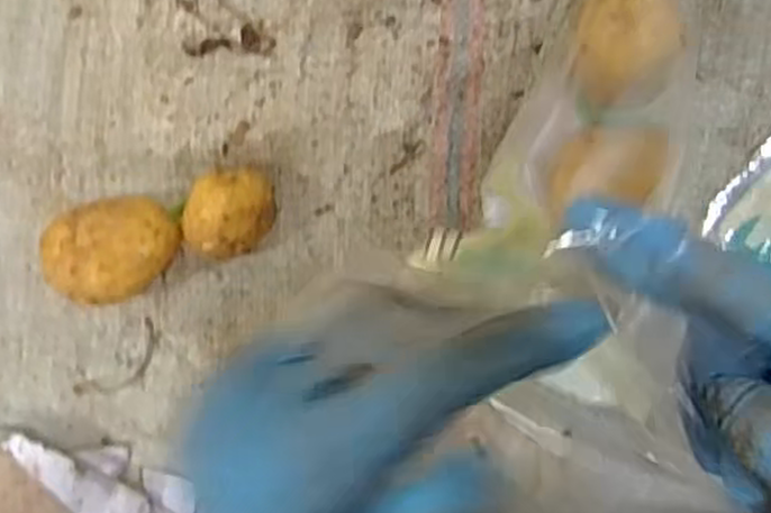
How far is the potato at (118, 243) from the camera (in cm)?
47.6
